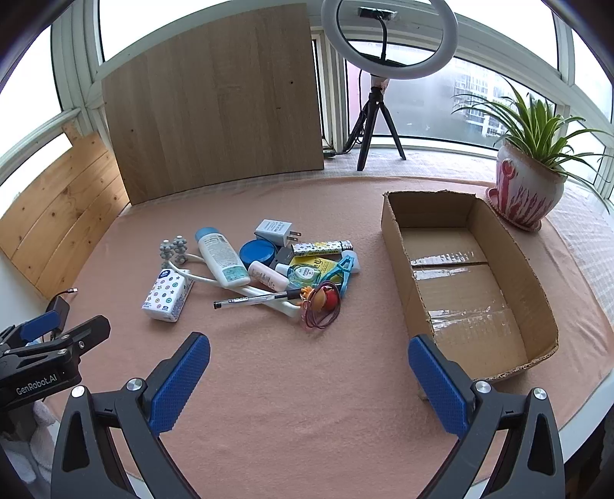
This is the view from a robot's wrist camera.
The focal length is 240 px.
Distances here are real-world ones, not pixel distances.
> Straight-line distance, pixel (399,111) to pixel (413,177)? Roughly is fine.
Around 10 inches
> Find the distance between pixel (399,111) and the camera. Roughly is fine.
Around 20 inches
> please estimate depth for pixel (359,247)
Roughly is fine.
Around 13 inches
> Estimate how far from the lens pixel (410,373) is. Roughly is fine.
Around 8 inches
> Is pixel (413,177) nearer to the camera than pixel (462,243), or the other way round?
Pixel (462,243)
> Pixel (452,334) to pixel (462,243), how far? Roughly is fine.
Around 6 inches
